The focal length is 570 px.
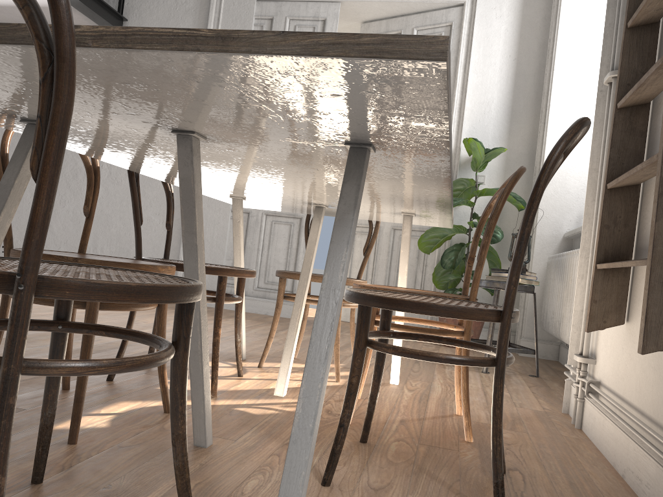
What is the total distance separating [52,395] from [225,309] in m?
3.99

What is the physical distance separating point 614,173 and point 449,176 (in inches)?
30.2

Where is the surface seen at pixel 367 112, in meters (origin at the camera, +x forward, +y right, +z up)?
(0.90, 0.06, 0.22)

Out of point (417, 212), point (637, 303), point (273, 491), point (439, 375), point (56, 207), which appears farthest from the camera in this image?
point (56, 207)

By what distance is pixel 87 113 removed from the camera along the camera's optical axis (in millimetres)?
1146

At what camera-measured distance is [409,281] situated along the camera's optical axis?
4933 mm

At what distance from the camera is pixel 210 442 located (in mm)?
1496

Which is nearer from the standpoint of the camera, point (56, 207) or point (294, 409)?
point (294, 409)

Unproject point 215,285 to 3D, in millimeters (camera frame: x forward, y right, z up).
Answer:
(5174, -1041, -285)

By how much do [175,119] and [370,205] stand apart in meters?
1.19

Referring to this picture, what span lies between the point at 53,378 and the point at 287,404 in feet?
3.38

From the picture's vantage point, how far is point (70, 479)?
1.19 metres

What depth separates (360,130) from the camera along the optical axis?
1.02m

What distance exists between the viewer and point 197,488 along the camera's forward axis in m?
1.22

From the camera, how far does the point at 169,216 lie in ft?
7.82

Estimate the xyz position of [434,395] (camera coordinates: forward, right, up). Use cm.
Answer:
(246, 44, -61)

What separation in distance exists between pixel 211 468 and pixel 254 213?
12.9 ft

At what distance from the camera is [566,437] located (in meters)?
2.01

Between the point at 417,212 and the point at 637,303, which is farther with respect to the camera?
the point at 417,212

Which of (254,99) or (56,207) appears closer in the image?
(254,99)

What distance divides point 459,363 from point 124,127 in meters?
0.89

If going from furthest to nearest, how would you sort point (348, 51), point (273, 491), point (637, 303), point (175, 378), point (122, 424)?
point (637, 303) → point (122, 424) → point (273, 491) → point (175, 378) → point (348, 51)

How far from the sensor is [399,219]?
2625mm
